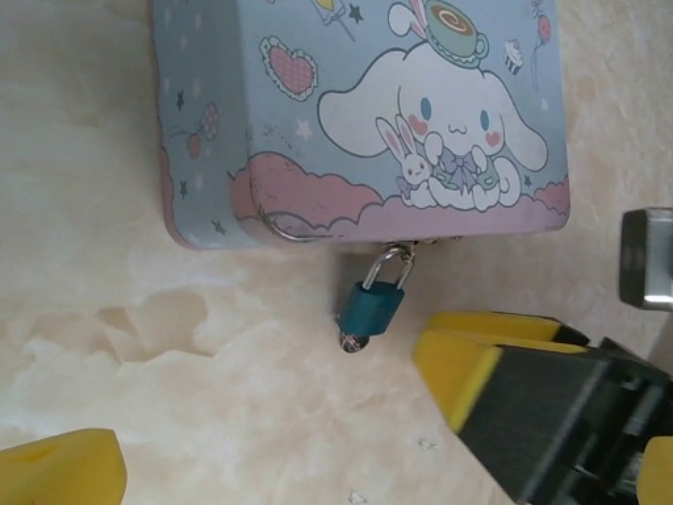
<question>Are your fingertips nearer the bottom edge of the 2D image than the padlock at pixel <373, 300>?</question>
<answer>yes</answer>
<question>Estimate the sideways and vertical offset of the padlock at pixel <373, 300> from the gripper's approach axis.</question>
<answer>0.4 cm to the left, then 4.2 cm down</answer>
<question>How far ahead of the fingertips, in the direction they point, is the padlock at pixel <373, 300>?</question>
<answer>13.5 cm</answer>
